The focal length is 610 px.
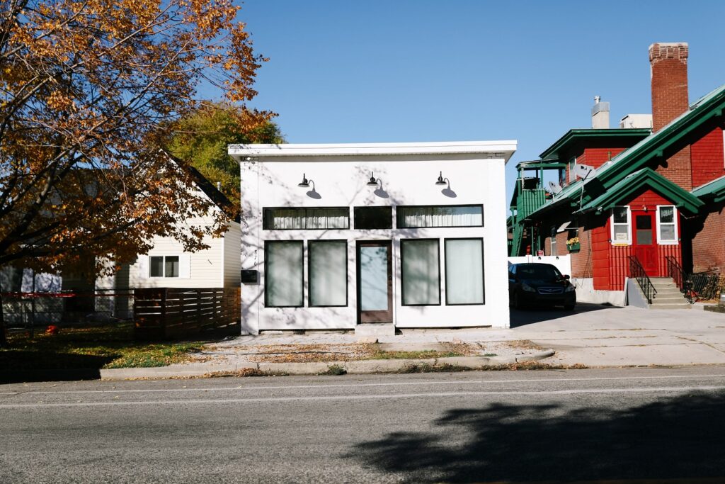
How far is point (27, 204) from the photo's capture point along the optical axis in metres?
16.4

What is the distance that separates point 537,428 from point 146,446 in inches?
149

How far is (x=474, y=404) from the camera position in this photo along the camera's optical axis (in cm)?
727

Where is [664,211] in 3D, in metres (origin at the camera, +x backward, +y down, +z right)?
(-24.53, -1.22, 12.10)

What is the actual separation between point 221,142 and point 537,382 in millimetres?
37884

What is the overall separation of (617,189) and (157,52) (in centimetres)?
1789

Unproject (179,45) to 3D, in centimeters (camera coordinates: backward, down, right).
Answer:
(-1456, -467, -436)

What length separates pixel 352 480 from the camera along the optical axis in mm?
4594

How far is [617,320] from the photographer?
17.3m

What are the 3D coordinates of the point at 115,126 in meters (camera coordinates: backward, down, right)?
(-13.32, -2.51, -5.39)

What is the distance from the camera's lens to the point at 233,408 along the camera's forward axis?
749 cm

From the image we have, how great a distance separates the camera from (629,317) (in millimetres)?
18266

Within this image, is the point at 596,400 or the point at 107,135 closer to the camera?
the point at 596,400

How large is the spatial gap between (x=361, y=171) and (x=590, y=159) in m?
18.7

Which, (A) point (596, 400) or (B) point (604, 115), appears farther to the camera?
(B) point (604, 115)

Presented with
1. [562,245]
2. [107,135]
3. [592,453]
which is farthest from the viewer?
[562,245]

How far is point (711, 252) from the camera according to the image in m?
24.1

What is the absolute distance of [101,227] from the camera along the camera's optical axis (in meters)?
15.1

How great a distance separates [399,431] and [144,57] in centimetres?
1107

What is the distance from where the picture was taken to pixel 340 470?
486 cm

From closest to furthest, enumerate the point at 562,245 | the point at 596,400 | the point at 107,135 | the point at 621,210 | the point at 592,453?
the point at 592,453 → the point at 596,400 → the point at 107,135 → the point at 621,210 → the point at 562,245

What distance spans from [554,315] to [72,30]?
51.6 feet

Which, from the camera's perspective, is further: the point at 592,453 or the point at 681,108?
the point at 681,108
